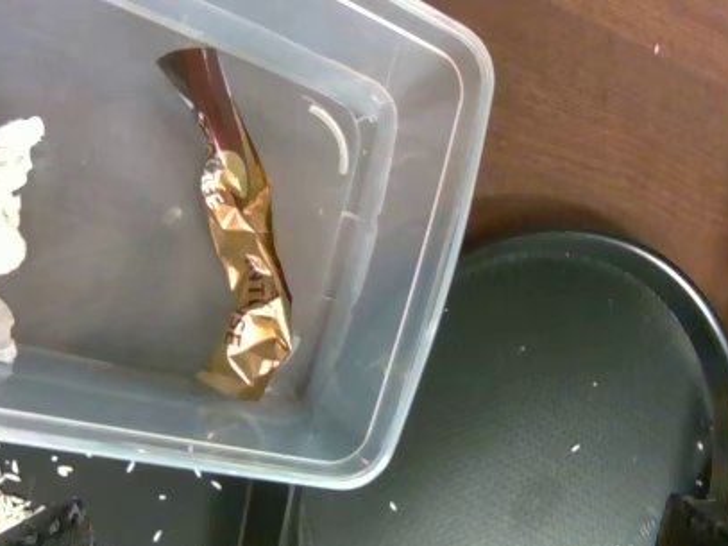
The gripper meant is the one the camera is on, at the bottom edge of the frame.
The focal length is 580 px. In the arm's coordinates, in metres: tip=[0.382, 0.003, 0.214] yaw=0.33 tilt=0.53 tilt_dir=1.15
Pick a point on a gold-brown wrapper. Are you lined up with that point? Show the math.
Gold-brown wrapper: pixel (254, 349)
Going straight down, the gripper lands at: (225, 361)
Error right in the image ≈ 0.014 m
Error up in the image ≈ 0.006 m
Image right, in the arm's axes = (cos(yaw), sin(yaw)) = (cos(0.33), sin(0.33)) = (0.946, 0.324)
Image up, in the arm's axes = (-sin(yaw), cos(yaw)) = (-0.324, 0.946)
Move = error right · image right + error up · image up = 0.014 · (0.946, 0.324) + 0.006 · (-0.324, 0.946) = (0.011, 0.010) m
Goal = tip + move = (0.382, 0.003) + (0.011, 0.010) = (0.393, 0.013) m
Length of the move = √(0.011² + 0.010²) = 0.015 m
Lined up (within 0.02 m)? 0.015 < 0.02, so yes
